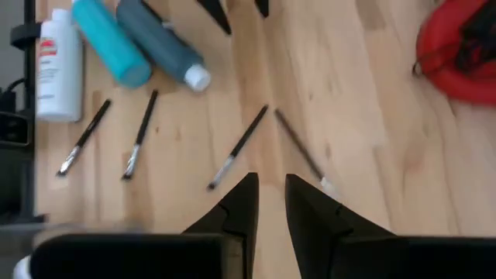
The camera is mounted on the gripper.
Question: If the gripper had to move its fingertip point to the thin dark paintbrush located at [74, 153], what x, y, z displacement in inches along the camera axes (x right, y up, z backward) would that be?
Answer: (-10.3, 0.0, -10.0)

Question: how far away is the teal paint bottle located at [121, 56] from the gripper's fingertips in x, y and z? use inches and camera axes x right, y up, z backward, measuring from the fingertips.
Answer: (-6.9, 5.0, -8.6)

